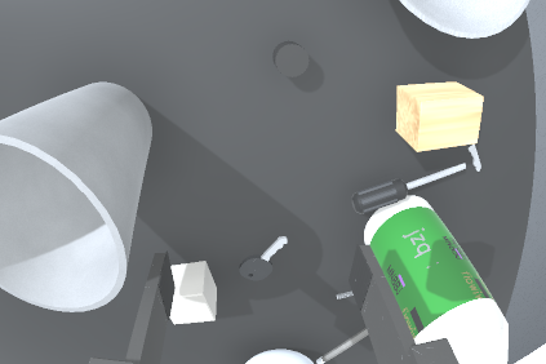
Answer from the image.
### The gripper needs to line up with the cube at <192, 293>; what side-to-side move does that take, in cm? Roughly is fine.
Left 4 centimetres

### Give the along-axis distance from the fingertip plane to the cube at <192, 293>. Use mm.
54 millimetres

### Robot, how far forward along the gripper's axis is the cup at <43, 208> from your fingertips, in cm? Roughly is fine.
3 centimetres

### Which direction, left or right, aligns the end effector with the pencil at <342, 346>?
Right

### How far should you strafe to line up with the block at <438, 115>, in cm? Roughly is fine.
Right 10 centimetres

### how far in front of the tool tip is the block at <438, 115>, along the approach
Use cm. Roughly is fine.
5 centimetres

